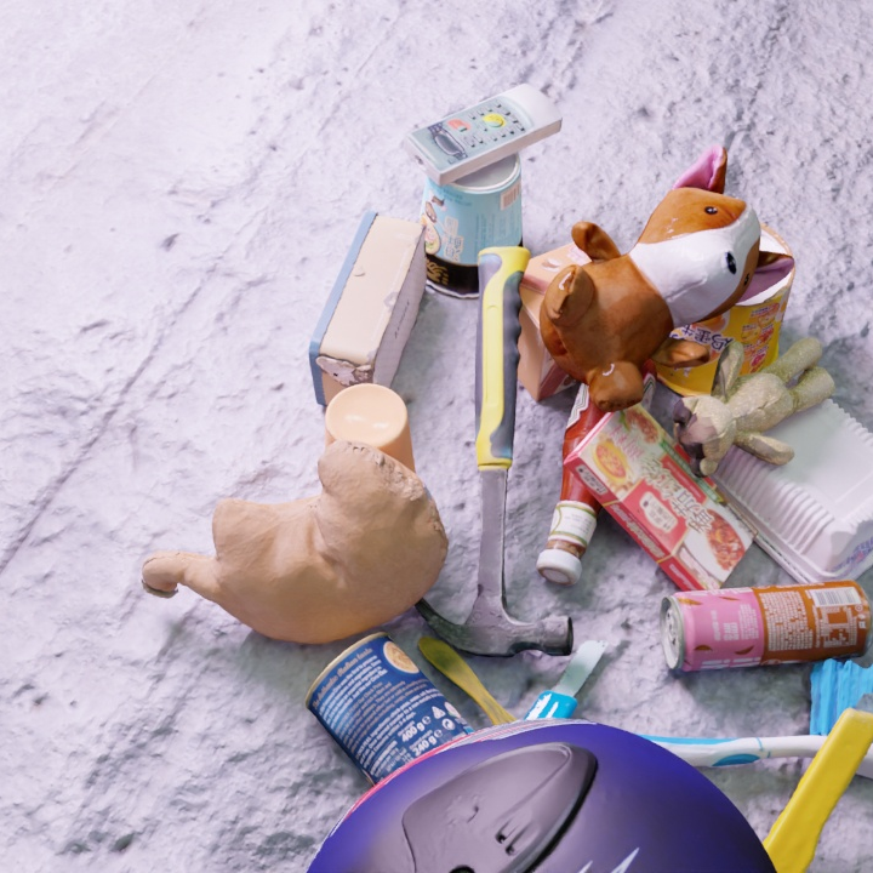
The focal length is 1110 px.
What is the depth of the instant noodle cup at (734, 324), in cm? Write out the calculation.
Opposite edges: (792, 251), (674, 391)
Physical span ~ 15.9 cm
Span in the image = sqrt((792 - 674)**2 + (391 - 251)**2) = 183 px
Distance from the camera = focal length * physical span / span in the image = 1110 * 15.9 / 183 = 96.4 cm
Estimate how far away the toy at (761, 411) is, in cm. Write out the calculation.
Opposite edges: (682, 399), (828, 398)
Physical span ~ 11.4 cm
Span in the image = sqrt((828 - 682)**2 + (399 - 398)**2) = 146 px
Distance from the camera = focal length * physical span / span in the image = 1110 * 11.4 / 146 = 86.7 cm
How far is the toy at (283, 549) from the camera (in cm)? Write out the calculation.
Opposite edges: (159, 595), (407, 467)
Physical span ~ 19.8 cm
Span in the image = sqrt((407 - 159)**2 + (595 - 467)**2) = 279 px
Distance from the camera = focal length * physical span / span in the image = 1110 * 19.8 / 279 = 78.8 cm
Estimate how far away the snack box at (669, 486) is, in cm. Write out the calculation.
Opposite edges: (594, 426), (730, 574)
Physical span ~ 15.5 cm
Span in the image = sqrt((730 - 594)**2 + (574 - 426)**2) = 201 px
Distance from the camera = focal length * physical span / span in the image = 1110 * 15.5 / 201 = 85.6 cm
